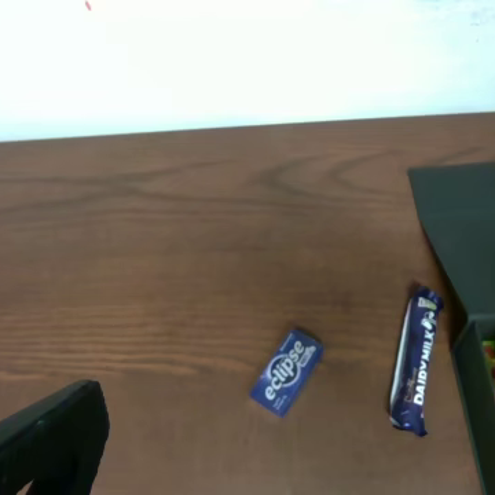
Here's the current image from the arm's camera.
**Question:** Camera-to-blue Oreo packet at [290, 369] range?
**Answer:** 43.2 cm.

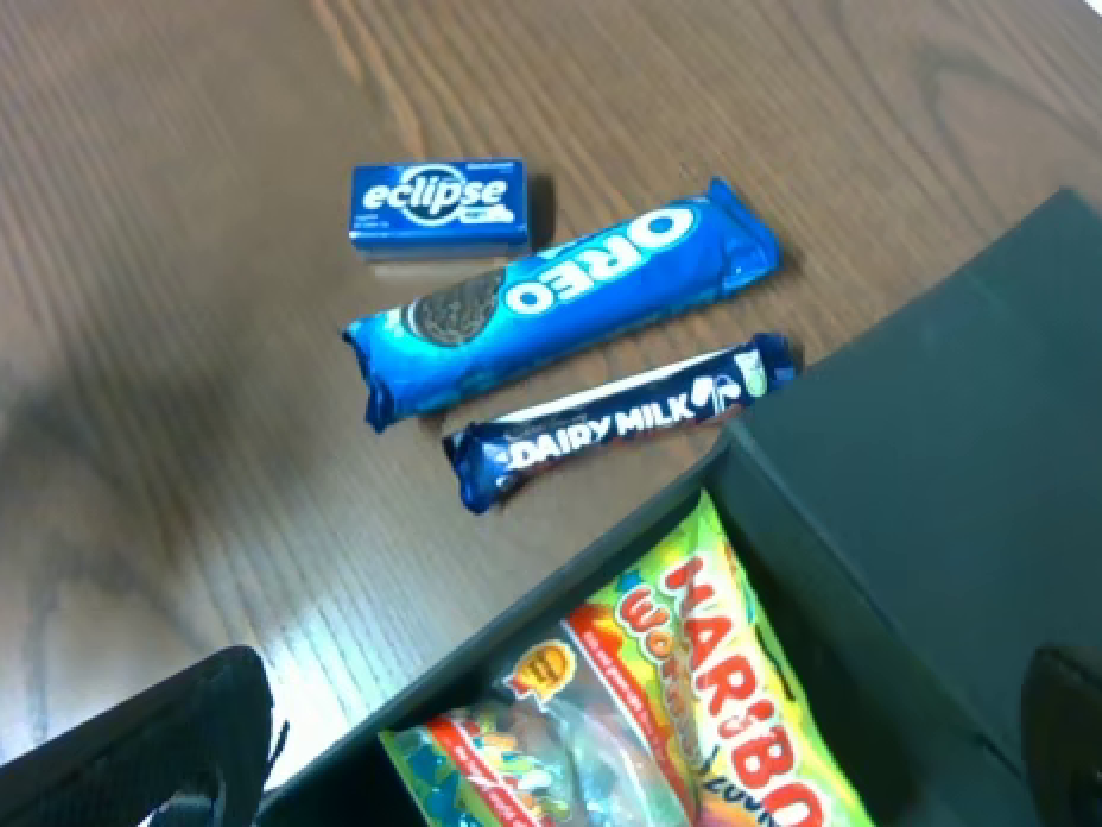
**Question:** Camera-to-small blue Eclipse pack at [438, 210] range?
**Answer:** 33.5 cm.

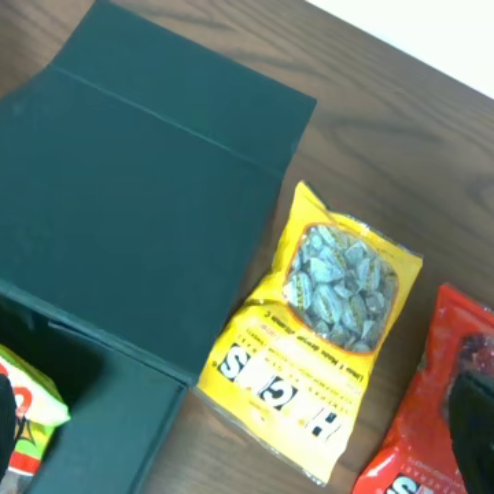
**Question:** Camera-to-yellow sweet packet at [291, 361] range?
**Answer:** 27.8 cm.

